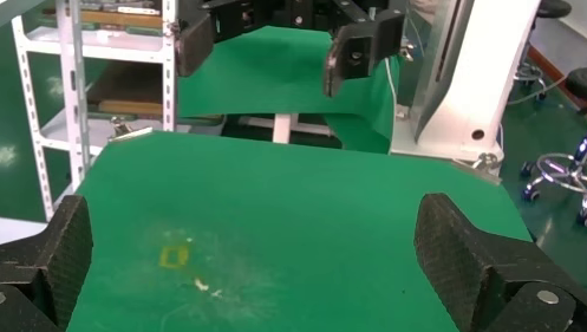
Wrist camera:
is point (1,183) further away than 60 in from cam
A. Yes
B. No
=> A.
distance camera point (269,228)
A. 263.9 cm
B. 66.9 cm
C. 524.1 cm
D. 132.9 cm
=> B.
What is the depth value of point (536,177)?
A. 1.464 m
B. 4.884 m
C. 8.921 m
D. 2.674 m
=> D.
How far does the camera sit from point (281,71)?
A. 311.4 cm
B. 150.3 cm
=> B.
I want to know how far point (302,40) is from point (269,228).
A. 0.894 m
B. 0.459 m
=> A.
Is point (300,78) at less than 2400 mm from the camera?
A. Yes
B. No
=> A.
